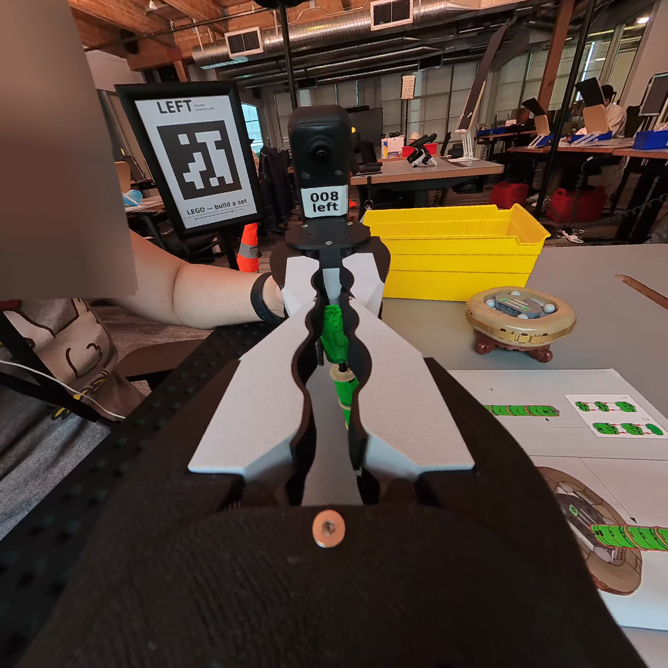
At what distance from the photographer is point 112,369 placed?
34.0 centimetres

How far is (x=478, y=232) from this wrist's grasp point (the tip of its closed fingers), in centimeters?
50.8

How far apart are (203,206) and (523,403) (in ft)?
2.648

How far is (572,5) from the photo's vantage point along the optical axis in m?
4.246

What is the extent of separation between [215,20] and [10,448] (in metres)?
7.153

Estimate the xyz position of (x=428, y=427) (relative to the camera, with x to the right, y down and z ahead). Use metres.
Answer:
(0.025, 0.025, 0.073)

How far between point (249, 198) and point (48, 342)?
2.125 feet

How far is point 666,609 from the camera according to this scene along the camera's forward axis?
0.136 metres

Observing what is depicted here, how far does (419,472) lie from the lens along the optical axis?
0.063 metres

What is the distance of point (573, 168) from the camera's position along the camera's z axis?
2996 mm

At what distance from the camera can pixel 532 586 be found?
0.043m

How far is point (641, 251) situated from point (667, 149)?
2.272 m

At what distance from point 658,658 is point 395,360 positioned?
0.627 feet

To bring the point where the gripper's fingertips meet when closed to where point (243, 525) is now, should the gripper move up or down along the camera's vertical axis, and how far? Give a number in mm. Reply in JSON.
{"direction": "down", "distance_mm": 48}

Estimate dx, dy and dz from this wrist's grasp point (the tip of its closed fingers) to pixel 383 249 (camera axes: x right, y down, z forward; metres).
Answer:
(0.041, -0.054, 0.071)

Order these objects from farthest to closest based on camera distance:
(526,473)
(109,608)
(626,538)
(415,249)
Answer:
(415,249), (626,538), (526,473), (109,608)

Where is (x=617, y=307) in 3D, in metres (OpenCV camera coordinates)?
(0.382, -0.035, 0.378)

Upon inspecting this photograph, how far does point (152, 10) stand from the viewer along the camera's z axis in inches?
180.21

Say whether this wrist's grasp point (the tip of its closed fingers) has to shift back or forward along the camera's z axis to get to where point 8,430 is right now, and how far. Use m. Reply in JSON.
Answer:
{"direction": "forward", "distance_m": 0.070}

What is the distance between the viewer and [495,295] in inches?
13.26

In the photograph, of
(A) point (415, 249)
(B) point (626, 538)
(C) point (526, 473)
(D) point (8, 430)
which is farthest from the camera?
(A) point (415, 249)

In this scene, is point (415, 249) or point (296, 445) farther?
point (415, 249)

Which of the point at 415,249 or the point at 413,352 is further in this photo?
the point at 415,249

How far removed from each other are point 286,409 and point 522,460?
5.9 cm

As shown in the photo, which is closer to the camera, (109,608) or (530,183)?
(109,608)

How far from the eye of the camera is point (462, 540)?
49 mm

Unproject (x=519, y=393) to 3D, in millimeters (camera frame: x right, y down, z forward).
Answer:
(179, 57, 271)
